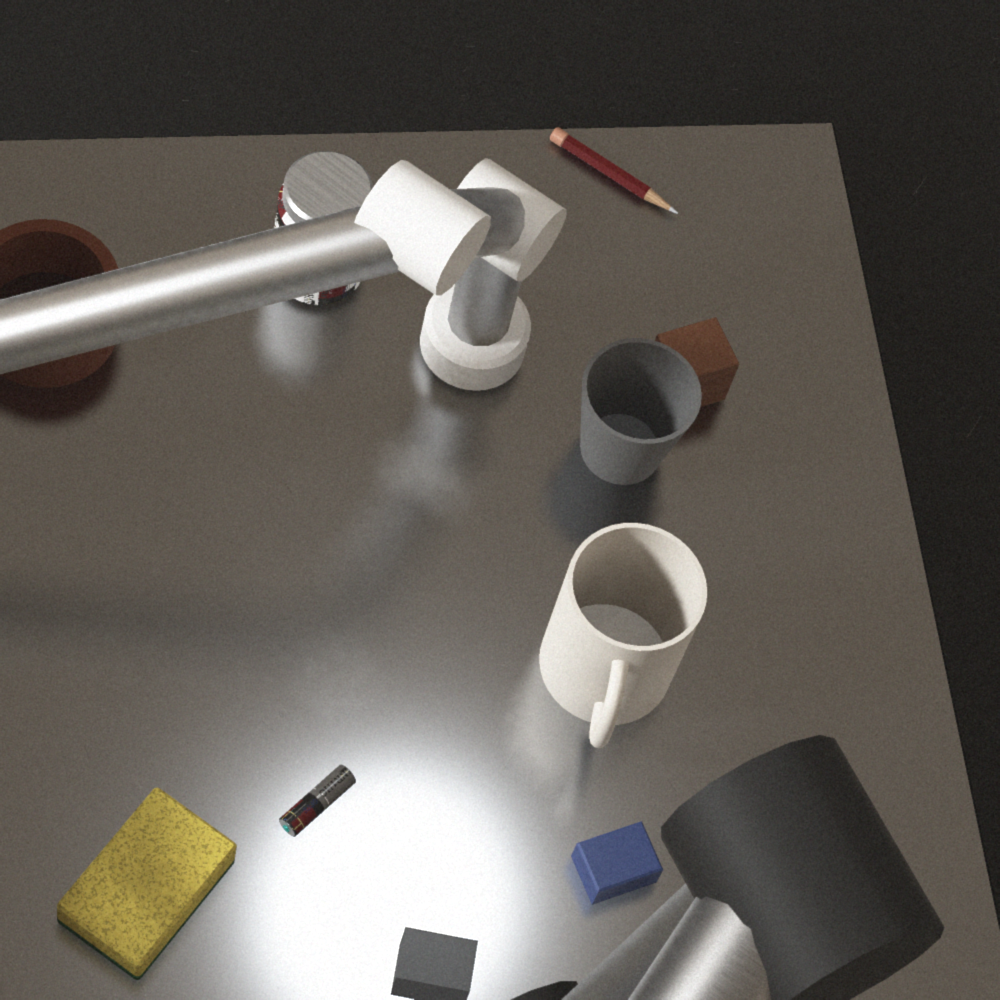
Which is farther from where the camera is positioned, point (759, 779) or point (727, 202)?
point (727, 202)

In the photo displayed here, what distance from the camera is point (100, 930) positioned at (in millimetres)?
1567

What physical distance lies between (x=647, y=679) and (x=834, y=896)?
0.473 m

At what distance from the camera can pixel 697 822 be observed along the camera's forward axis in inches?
47.50

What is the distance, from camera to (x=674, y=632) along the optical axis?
5.568 feet

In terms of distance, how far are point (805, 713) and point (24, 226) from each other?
570mm

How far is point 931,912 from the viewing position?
3.939ft

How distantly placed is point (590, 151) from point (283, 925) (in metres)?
0.578

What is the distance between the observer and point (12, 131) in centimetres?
260.0

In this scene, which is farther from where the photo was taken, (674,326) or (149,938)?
(674,326)

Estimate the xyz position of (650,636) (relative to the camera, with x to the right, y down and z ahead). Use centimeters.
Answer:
(9.2, 8.4, 172.5)

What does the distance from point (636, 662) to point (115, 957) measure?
1.112 feet

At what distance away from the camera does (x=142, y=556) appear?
5.601 feet

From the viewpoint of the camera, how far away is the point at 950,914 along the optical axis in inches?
65.78

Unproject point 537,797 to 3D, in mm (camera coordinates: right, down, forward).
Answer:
(22, 177, 1670)

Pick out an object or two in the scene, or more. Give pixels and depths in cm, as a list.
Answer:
- cup (635, 408): 178.9 cm
- battery (317, 800): 163.5 cm

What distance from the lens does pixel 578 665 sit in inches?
64.77

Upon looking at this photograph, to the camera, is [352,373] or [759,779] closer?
[759,779]
